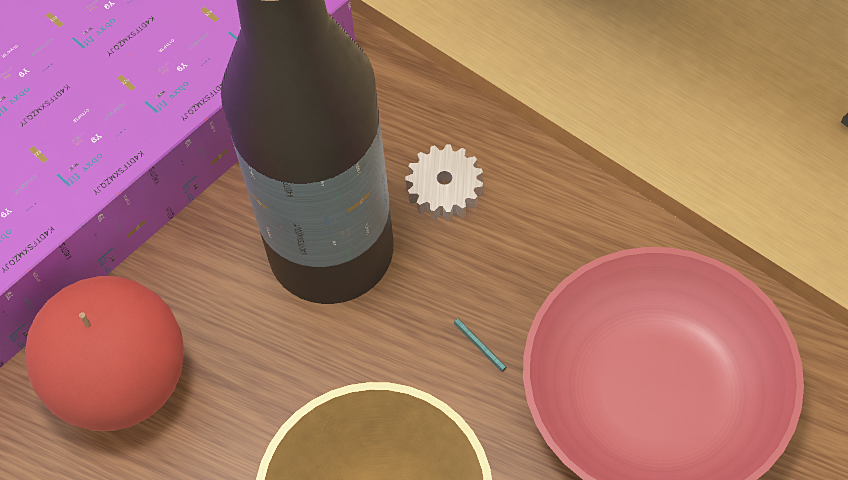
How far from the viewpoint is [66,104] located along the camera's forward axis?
651mm

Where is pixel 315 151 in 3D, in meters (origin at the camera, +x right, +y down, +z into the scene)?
(-0.041, -0.033, 0.534)

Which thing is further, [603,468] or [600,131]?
[600,131]

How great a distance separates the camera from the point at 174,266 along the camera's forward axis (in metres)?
0.669

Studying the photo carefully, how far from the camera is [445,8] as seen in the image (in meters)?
0.713

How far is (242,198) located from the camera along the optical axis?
26.93 inches

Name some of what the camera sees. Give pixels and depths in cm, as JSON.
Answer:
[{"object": "gear", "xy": [447, 194], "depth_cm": 67.0}]

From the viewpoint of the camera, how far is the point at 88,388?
0.585m

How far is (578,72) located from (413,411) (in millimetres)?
224

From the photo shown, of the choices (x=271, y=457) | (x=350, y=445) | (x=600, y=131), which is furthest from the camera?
(x=600, y=131)

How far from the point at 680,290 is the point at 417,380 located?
0.126m

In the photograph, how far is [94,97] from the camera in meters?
0.652

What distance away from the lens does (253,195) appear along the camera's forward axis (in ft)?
1.927

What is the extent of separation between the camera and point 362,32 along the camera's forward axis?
725mm

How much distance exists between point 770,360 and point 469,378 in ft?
0.436

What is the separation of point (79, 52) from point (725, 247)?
0.316 metres

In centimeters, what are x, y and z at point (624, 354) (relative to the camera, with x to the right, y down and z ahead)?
(9.0, 5.2, 63.7)

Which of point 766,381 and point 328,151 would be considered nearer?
point 328,151
